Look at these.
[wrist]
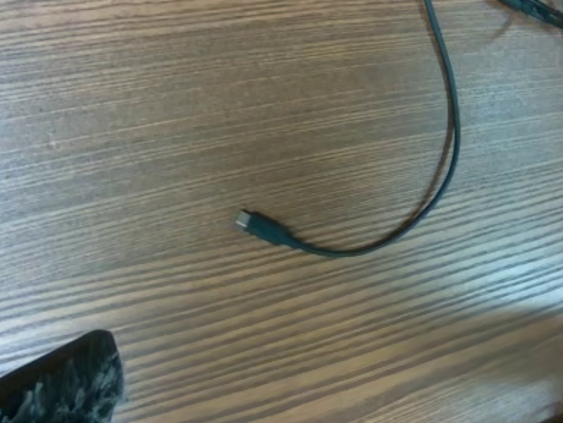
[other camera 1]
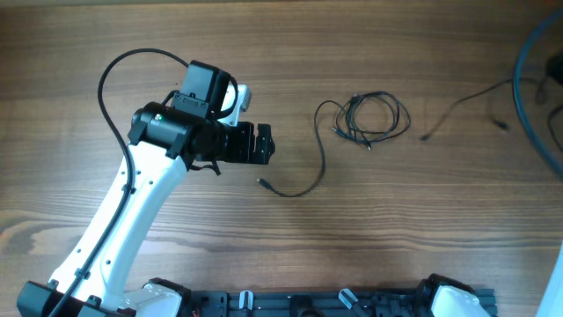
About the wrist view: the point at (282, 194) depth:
28.6 centimeters.
